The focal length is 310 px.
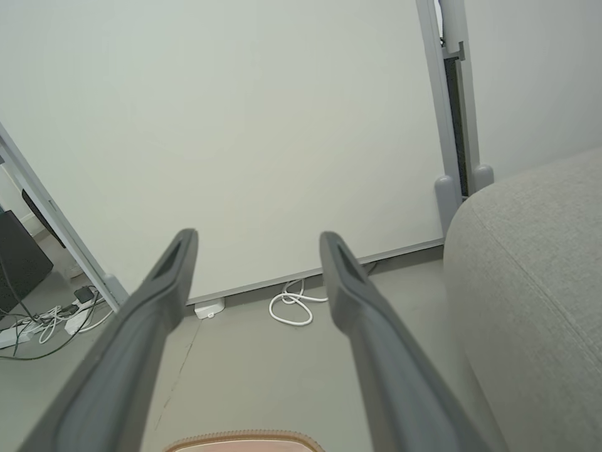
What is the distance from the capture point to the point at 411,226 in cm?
79.6

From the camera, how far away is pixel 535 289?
300 millimetres

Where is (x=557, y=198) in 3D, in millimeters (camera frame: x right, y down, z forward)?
(279, -31, 362)

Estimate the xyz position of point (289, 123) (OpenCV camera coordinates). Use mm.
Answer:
(-27, -221, 668)

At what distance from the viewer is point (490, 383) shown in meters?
0.381

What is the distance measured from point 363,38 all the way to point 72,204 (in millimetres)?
817

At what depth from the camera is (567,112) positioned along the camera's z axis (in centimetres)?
65.7

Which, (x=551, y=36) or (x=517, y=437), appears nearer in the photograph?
(x=517, y=437)

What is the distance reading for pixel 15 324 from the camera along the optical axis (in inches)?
50.05

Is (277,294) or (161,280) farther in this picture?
(277,294)

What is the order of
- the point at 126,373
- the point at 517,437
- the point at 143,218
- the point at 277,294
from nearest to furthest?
the point at 126,373, the point at 517,437, the point at 143,218, the point at 277,294

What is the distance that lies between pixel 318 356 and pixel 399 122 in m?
0.545

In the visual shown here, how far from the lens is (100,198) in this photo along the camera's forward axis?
75.1 cm

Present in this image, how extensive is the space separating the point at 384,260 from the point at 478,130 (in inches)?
16.17

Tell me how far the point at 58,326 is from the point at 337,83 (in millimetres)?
1431

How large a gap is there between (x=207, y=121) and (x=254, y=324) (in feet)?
1.812

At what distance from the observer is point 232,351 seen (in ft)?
2.608

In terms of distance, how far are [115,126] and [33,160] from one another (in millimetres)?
265

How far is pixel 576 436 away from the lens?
228mm

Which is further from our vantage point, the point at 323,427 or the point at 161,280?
the point at 323,427

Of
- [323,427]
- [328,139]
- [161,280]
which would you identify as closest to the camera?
[161,280]

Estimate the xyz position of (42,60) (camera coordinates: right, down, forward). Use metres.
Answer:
(-0.564, -0.365, 0.586)

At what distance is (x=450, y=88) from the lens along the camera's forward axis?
2.126ft
